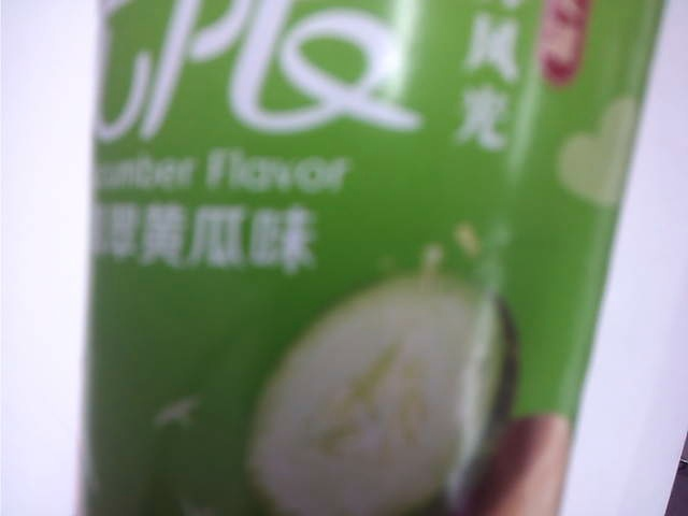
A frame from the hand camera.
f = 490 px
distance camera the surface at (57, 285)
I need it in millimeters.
242 mm
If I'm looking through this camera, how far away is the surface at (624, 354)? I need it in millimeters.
255 mm
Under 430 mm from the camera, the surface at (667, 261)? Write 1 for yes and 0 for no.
1
